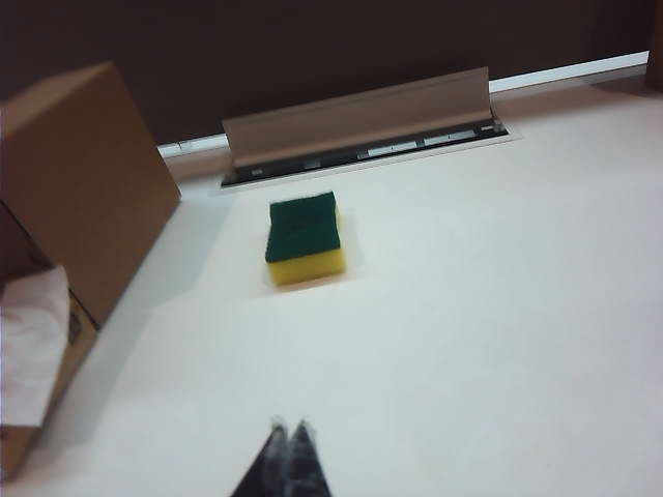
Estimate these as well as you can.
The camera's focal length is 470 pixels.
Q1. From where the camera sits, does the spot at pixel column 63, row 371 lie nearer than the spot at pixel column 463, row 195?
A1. yep

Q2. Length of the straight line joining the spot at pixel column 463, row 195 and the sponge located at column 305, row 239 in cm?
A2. 17.8 centimeters

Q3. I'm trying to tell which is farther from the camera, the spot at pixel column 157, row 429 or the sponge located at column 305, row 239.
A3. the sponge located at column 305, row 239

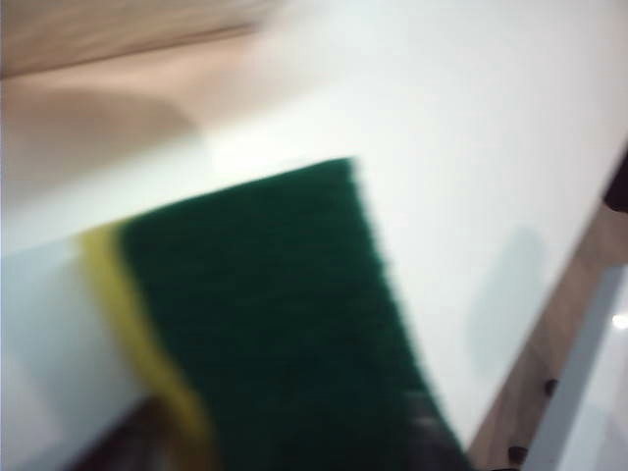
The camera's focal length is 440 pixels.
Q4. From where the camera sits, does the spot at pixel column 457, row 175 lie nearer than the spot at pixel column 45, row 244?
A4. nope

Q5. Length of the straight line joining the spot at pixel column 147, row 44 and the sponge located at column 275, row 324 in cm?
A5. 7.9 centimeters

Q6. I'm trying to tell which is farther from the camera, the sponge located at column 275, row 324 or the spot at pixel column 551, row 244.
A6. the spot at pixel column 551, row 244

